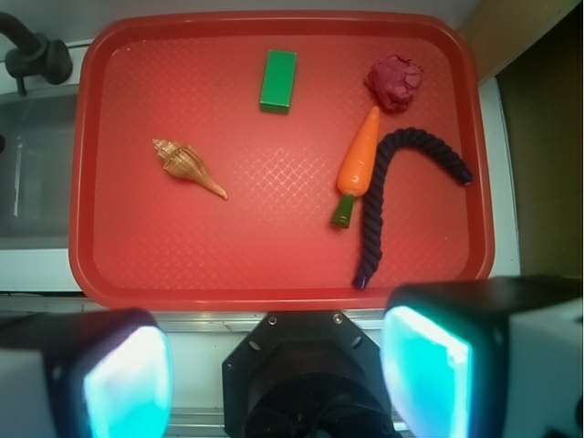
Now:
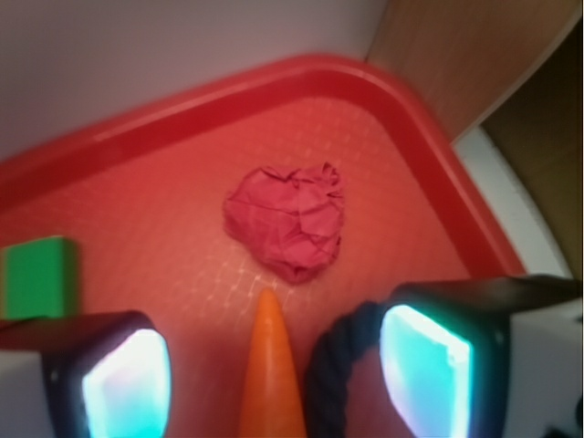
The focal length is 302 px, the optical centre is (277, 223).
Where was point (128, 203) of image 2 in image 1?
[323, 53]
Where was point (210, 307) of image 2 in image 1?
[346, 109]
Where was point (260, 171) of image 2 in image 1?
[395, 56]
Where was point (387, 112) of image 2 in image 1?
[455, 59]
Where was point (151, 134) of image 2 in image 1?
[344, 26]
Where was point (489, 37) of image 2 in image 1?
[505, 38]
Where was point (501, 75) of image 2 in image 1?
[504, 55]
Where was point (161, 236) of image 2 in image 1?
[334, 73]
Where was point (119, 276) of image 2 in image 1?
[312, 82]
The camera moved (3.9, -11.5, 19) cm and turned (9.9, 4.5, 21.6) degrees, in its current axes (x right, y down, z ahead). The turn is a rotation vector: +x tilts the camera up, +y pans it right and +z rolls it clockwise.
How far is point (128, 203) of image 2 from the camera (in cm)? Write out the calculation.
Same point in image 1: (323, 53)
Lens distortion: small
Corrected for the turn = (323, 53) rotated by (-9.9, -4.5, -21.6) degrees = (246, 115)
Parallax in x = 246 - 128 = 118 px
Pixels from centre = 246 - 277 = -31 px
Depth = (focal length × move right - pixels from centre × move ahead) / parallax = (302 × 3.9 - (-31) × 19) / 118 = (1177.8 - (-589)) / 118 = 1766.8 / 118 = 15.0 cm
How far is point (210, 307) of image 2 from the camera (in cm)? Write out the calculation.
Same point in image 1: (346, 109)
Lens distortion: small
Corrected for the turn = (346, 109) rotated by (-9.9, -4.5, -21.6) degrees = (285, 153)
Parallax in y = 153 - 307 = -154 px
Pixels from centre = 153 - 223 = -70 px
Depth = (focal length × move down - pixels from centre × move ahead) / parallax = (302 × (-11.5) - (-70) × 19) / (-154) = (-3473 - (-1330)) / (-154) = -2143 / (-154) = 13.9 cm
